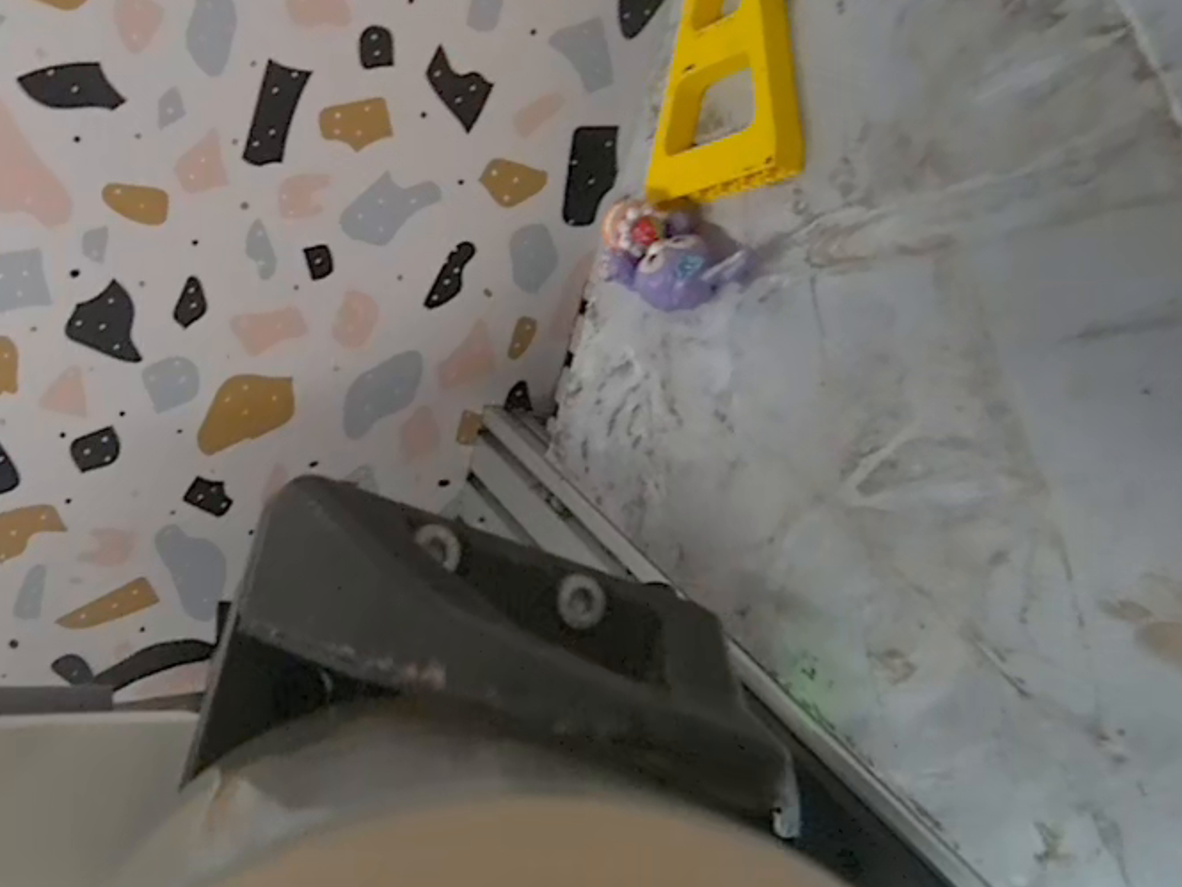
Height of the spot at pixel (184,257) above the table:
0.202 metres.
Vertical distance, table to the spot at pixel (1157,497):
0.000 metres.
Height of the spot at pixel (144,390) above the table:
0.212 metres.
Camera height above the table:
0.341 metres.
